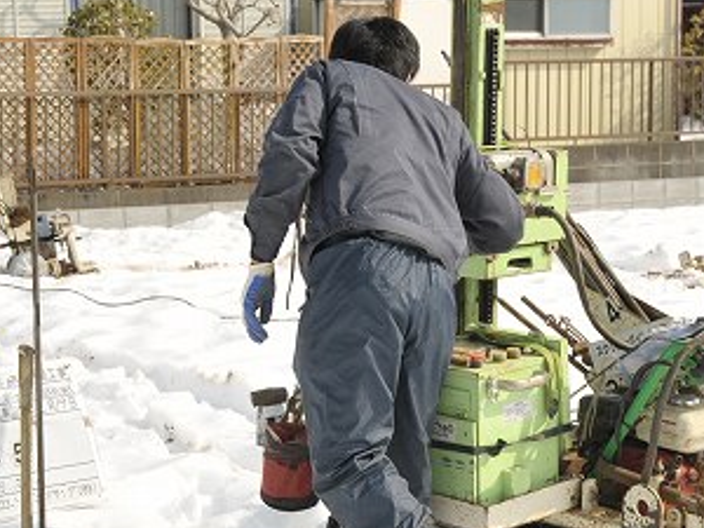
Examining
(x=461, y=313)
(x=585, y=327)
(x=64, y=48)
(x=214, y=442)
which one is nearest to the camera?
(x=461, y=313)

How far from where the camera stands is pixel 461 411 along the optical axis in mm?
4168

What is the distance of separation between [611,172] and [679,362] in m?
11.3

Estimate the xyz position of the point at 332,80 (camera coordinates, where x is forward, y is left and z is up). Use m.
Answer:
(4.11, 0.06, 0.51)

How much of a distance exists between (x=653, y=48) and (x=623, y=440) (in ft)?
51.4

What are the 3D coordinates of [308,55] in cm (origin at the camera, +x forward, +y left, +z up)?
(1456, 43, 206)

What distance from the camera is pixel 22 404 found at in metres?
4.43

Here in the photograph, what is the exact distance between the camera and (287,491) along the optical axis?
14.7 ft

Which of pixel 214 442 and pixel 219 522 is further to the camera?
pixel 214 442

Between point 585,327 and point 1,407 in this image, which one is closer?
point 1,407

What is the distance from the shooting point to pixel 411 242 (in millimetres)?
3948

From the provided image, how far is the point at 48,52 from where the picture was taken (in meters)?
13.3

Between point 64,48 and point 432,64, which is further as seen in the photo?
point 432,64

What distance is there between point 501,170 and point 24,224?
6.80m

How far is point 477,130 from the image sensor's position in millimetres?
4514

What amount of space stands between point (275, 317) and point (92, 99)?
16.7ft

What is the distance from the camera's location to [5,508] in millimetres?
5181

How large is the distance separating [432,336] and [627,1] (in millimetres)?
15952

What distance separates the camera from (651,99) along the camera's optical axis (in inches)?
655

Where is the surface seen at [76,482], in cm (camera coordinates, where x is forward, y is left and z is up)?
(532, 100, -79)

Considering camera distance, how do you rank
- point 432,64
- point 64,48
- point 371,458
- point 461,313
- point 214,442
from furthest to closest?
point 432,64
point 64,48
point 214,442
point 461,313
point 371,458

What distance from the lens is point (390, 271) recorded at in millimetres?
3900

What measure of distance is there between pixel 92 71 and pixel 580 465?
9.85m
